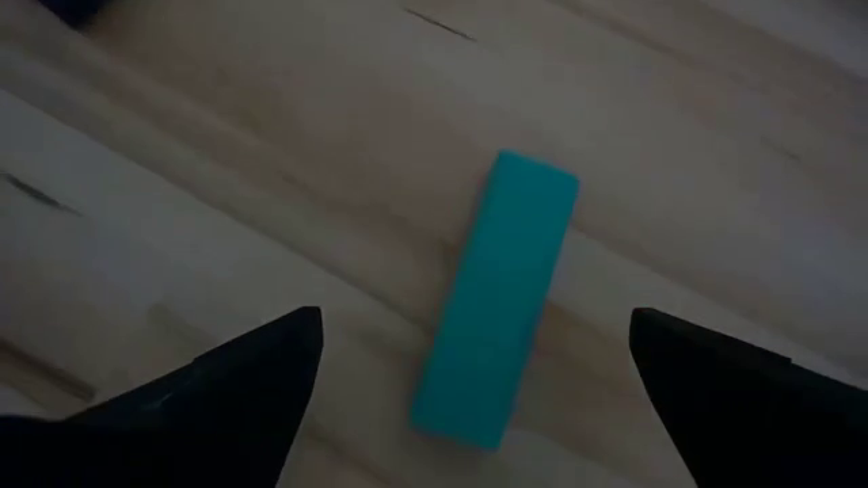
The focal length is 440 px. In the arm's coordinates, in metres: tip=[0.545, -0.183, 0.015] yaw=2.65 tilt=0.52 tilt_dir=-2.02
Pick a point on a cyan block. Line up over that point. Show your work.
Cyan block: at (497, 296)
Going straight down, the gripper lands at: (478, 321)
Gap right in the picture ≈ 0.005 m
Gap up in the picture ≈ 0.006 m
Picture right, in the arm's axes = (cos(yaw), sin(yaw)) = (cos(2.65), sin(2.65)) = (-0.882, 0.472)
Picture up, in the arm's axes = (-sin(yaw), cos(yaw)) = (-0.472, -0.882)
Move = gap right · picture right + gap up · picture up = 0.005 · (-0.882, 0.472) + 0.006 · (-0.472, -0.882) = (-0.007, -0.003) m
Target = tip + move = (0.545, -0.183) + (-0.007, -0.003) = (0.538, -0.186) m
Distance to move = √((-0.007)² + (-0.003)²) = 0.008 m
Lined up before moving (within 0.02 m)? 0.008 < 0.02, so yes
